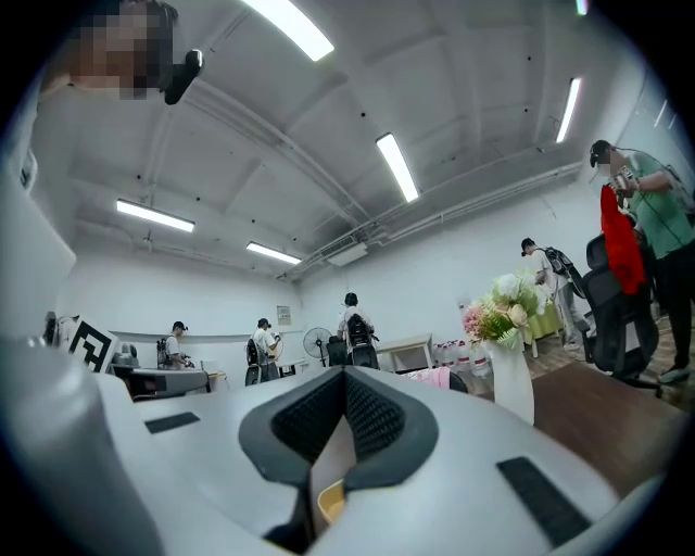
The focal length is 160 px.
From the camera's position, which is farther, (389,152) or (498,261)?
(498,261)

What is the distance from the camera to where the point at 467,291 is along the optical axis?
2.564 meters

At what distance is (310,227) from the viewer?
333.8cm

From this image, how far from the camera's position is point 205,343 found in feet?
8.059

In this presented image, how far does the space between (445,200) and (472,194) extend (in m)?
0.570

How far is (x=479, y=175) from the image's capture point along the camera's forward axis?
97.37 inches

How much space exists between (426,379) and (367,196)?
3169 millimetres

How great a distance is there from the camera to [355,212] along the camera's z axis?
3.262 m

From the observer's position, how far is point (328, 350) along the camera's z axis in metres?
3.455

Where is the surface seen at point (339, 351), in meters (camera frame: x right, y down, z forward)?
(-0.155, 1.433, 3.394)

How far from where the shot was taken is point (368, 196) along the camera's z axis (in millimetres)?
2982

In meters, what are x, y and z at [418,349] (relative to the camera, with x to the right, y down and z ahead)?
(1.402, 1.250, 2.927)

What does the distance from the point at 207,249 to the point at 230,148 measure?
2.118m

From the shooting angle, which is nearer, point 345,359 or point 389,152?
point 389,152

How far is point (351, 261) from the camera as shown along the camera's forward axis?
395.6 centimetres

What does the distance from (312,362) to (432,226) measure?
443.7 cm

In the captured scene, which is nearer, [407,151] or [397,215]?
[407,151]

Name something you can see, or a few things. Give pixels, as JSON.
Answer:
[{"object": "container", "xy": [328, 501]}]
